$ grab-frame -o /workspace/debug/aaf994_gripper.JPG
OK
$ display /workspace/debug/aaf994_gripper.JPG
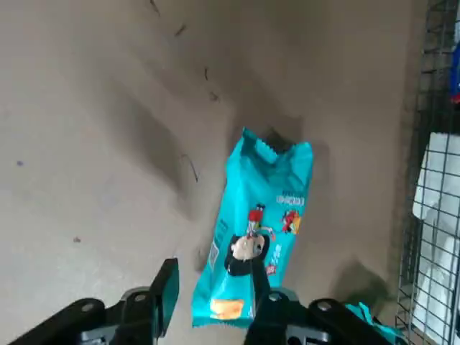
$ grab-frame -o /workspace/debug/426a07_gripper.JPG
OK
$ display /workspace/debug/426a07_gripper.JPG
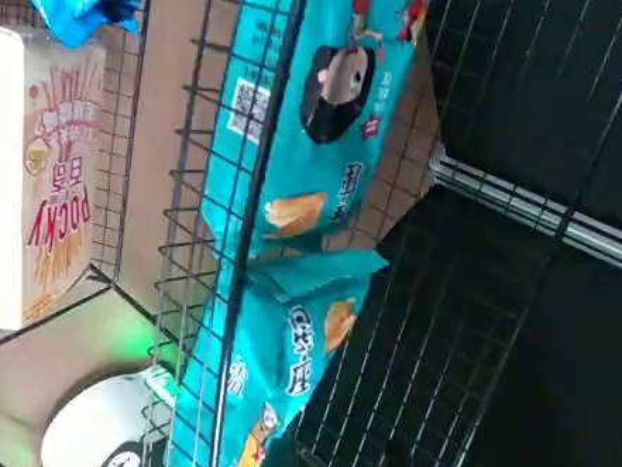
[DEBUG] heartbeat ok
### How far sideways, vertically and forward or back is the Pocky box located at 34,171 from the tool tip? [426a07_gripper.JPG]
Travel 16.5 cm to the left, 9.2 cm up and 13.1 cm forward.

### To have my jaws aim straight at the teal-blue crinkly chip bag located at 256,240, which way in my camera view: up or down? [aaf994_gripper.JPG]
Direction: up.

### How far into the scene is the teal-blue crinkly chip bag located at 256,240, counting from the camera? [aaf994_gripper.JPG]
The depth is 16.5 cm.

